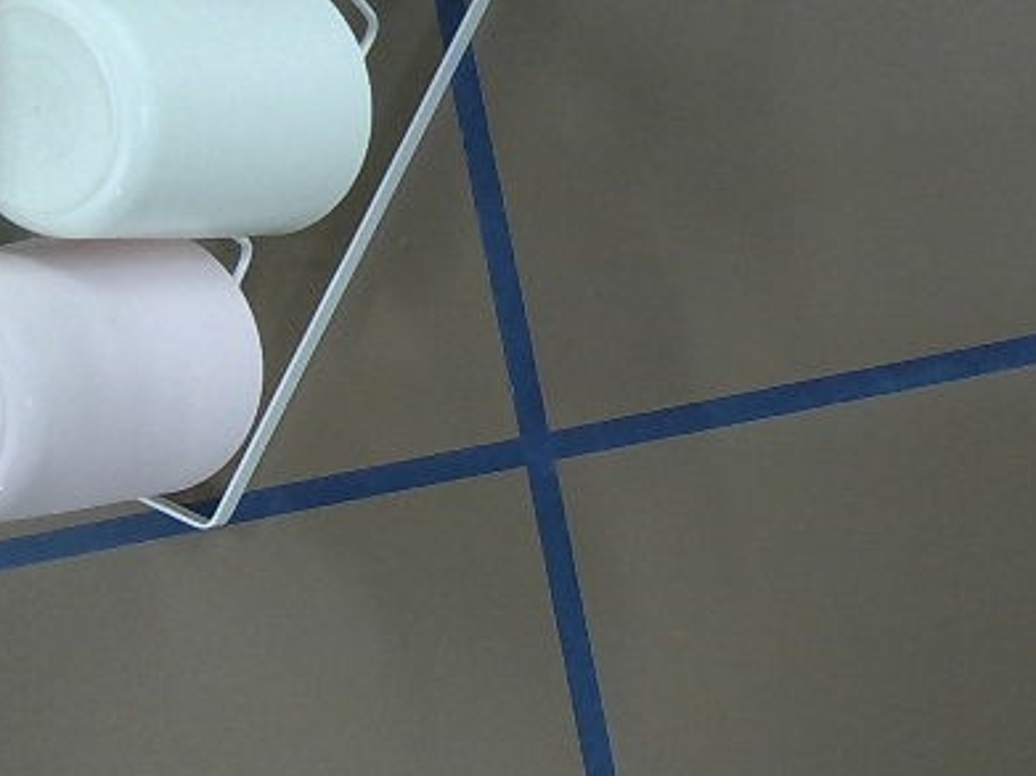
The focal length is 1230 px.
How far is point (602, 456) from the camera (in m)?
0.420
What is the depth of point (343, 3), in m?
0.425
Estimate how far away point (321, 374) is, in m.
0.424
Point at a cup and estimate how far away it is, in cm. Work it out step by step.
Location: (35, 377)
Opposite edges: (18, 243), (61, 510)
Apparent size = sqrt((61 - 18)^2 + (510 - 243)^2) = 270 px
Physical size ≈ 6.2 cm
Depth = focal length * physical size / apparent size = 1230 * 6.2 / 270 = 28.2 cm
